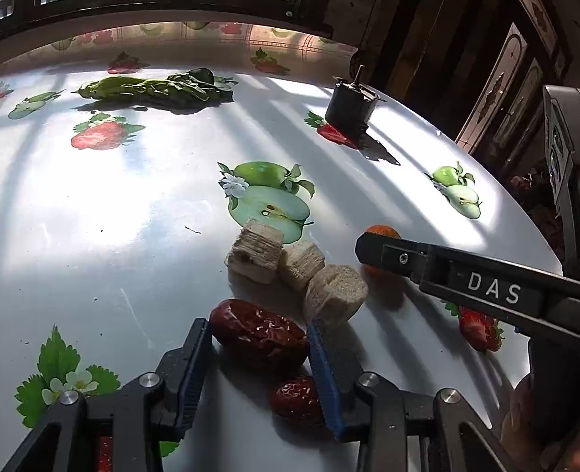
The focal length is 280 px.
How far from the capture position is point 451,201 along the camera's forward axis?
305 millimetres

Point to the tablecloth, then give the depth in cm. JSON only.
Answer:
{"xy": [88, 237], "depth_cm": 13.5}

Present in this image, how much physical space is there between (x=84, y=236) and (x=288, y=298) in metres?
0.127

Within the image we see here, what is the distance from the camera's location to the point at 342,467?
9.6 centimetres

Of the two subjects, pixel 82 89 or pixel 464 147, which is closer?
pixel 82 89

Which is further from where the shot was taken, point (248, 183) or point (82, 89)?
point (82, 89)

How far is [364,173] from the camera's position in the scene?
27.8 cm

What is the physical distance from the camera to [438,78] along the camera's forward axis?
106.1 centimetres

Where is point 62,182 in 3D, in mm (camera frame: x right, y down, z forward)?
(-168, -44, 156)

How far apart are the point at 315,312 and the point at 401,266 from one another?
0.162 feet

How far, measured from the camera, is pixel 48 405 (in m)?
0.071

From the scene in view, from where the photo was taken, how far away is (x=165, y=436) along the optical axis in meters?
0.057

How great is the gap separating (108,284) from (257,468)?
115 mm

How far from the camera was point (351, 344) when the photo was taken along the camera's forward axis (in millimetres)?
142

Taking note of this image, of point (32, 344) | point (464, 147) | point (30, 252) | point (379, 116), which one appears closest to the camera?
point (32, 344)

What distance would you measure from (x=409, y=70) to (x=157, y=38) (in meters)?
1.096

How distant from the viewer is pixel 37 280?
0.106m

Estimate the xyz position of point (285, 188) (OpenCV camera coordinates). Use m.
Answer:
(-0.003, -0.038, 0.220)
